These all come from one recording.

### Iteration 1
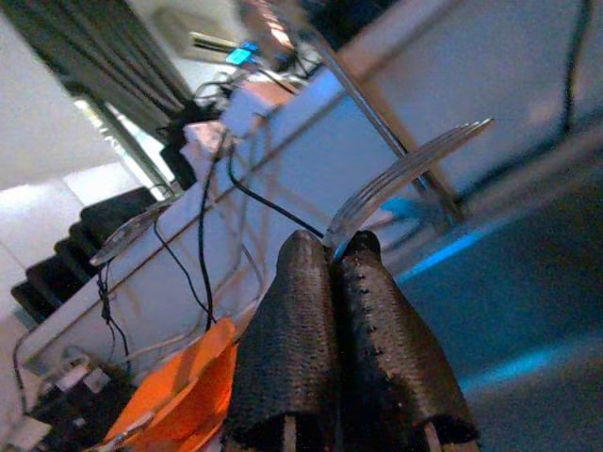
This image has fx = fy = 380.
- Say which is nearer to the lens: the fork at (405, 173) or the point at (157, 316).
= fork at (405, 173)

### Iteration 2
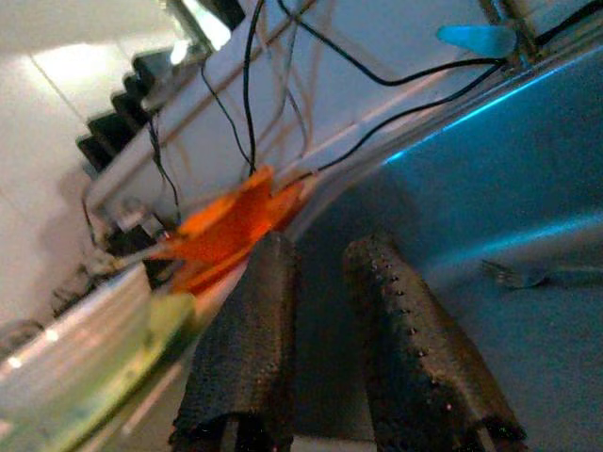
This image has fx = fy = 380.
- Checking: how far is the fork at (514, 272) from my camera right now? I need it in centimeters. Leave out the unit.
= 38.1
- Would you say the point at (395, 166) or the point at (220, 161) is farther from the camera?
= point at (220, 161)
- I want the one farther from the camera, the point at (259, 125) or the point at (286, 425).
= point at (259, 125)
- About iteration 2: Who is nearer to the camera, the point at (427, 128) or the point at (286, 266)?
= point at (286, 266)

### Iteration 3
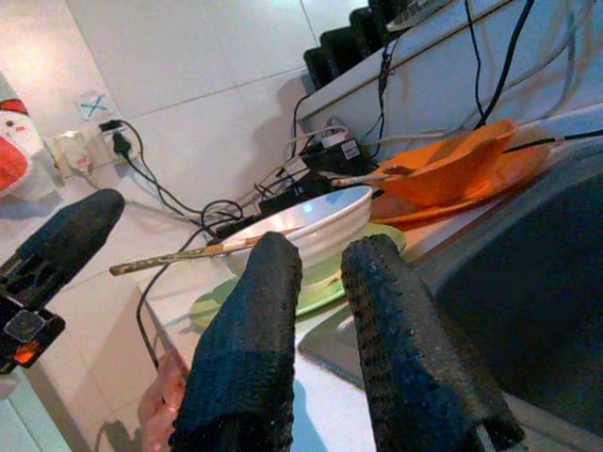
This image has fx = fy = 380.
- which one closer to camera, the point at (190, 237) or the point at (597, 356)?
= point at (597, 356)
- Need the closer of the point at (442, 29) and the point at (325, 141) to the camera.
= point at (442, 29)
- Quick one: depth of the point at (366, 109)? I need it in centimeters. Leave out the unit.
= 77.3
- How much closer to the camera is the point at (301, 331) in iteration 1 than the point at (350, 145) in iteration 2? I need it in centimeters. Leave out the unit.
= 45.6
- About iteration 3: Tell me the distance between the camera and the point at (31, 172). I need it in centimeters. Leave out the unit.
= 70.8
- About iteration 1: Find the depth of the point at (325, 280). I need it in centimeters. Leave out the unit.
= 7.6
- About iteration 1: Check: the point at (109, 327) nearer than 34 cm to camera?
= No
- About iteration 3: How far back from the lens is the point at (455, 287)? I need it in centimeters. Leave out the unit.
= 29.1
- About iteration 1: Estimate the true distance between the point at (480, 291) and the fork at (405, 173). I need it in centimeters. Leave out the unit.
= 33.4
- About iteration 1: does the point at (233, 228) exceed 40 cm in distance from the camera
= Yes
